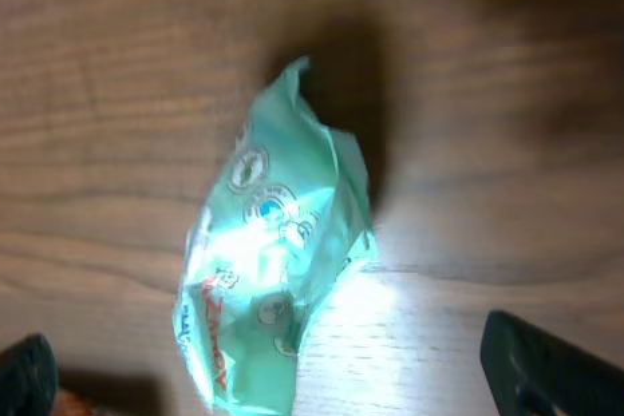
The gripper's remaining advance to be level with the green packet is 26 mm.
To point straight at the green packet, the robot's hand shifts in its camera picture up.
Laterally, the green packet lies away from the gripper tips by 7 mm right.
